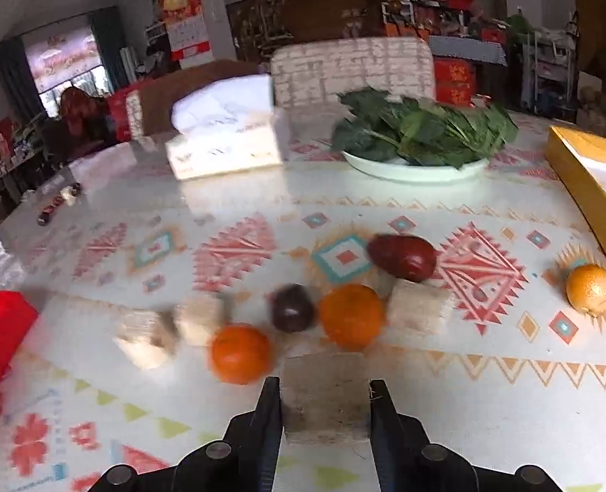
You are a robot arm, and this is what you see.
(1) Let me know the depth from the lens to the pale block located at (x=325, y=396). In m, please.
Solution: 0.100 m.
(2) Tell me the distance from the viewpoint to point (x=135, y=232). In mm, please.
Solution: 336 mm.
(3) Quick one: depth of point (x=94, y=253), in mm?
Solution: 327 mm.
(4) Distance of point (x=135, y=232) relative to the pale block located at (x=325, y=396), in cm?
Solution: 31.2 cm.
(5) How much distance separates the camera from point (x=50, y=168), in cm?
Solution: 283.9 cm.
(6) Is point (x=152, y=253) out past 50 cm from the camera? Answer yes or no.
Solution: No.
